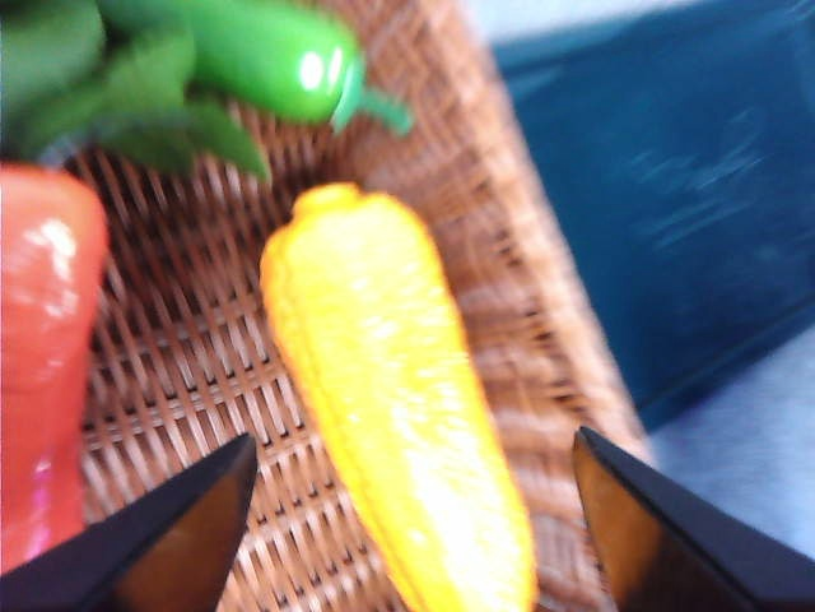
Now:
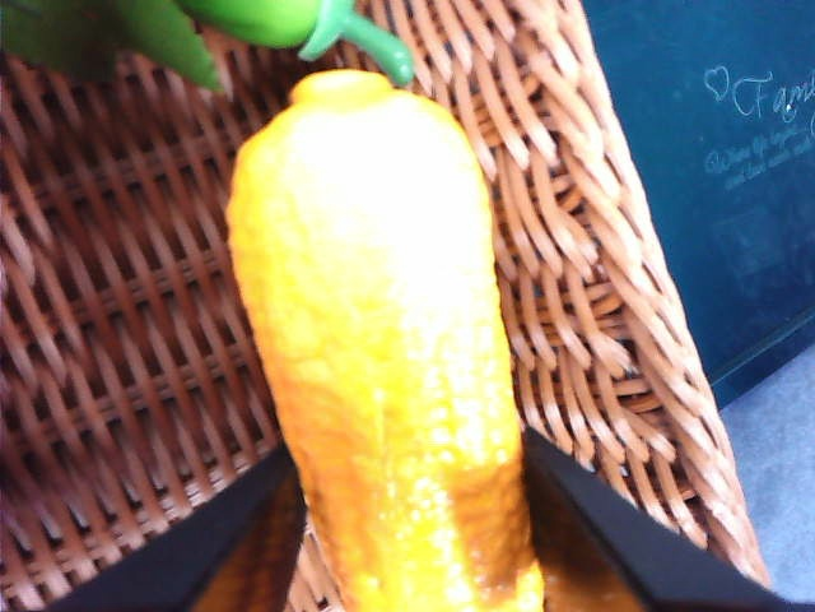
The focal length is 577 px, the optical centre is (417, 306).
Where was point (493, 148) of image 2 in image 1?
[457, 219]
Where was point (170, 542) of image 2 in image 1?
on the gripper
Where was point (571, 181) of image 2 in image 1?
[510, 243]
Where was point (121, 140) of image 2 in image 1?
[195, 218]
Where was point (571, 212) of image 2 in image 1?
[511, 263]
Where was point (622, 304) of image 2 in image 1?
[548, 328]
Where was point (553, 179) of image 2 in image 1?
[498, 241]
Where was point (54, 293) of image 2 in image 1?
[142, 324]
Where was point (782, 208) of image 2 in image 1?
[703, 264]
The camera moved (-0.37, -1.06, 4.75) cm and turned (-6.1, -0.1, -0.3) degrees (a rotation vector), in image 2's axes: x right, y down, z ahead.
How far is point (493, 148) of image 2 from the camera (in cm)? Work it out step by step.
Match in image 1: (457, 219)
Lens distortion: small
Without the rotation = (457, 219) rotated by (6.1, 0.1, 0.3) degrees = (460, 155)
Parallax in x = 460 - 493 = -33 px
Pixels from centre = 460 - 417 = 43 px
Depth = (focal length × move right - pixels from centre × move ahead) / parallax = (577 × (-0.37) - 43 × 4.75) / (-33) = (-213.49 - 204.25) / (-33) = -417.74 / (-33) = 12.7 cm
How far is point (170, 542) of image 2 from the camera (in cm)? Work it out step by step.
Match in image 1: it moves with the camera, so can't triangulate
Depth by eye ≈ 8.0 cm
